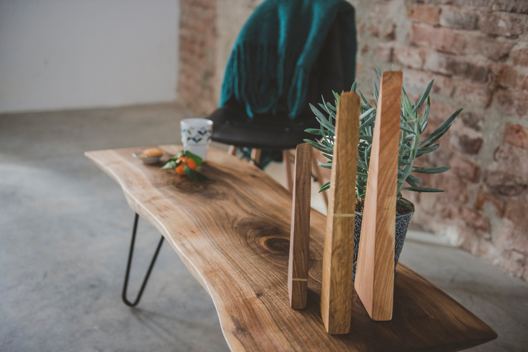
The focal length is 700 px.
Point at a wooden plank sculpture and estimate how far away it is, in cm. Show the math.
Pixel: (382, 204)
Edges: (373, 318), (390, 71)
Size in pixels = sqrt((390 - 373)^2 + (318 - 71)^2) = 248 px
Real size ≈ 41.2 cm
Distance from the camera = focal length * real size / size in pixels = 700 * 41.2 / 248 = 116.3 cm
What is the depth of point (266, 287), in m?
1.26
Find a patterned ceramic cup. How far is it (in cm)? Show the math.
Pixel: (196, 135)
Edges: (194, 119), (203, 160)
Size in pixels = sqrt((203 - 194)^2 + (160 - 119)^2) = 42 px
Real size ≈ 11.2 cm
Distance from the camera = focal length * real size / size in pixels = 700 * 11.2 / 42 = 186.7 cm
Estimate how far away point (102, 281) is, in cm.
197.8
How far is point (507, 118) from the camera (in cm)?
201.4
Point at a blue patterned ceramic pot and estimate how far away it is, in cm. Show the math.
Pixel: (397, 242)
Edges: (353, 247), (408, 228)
Size in pixels = sqrt((408 - 353)^2 + (247 - 228)^2) = 58 px
Real size ≈ 10.4 cm
Distance from the camera = focal length * real size / size in pixels = 700 * 10.4 / 58 = 125.5 cm
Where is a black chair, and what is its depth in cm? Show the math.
Pixel: (283, 125)
Edges: (233, 154), (354, 62)
Size in pixels = sqrt((354 - 233)^2 + (154 - 62)^2) = 152 px
Real size ≈ 50.7 cm
Distance from the camera = focal length * real size / size in pixels = 700 * 50.7 / 152 = 233.5 cm
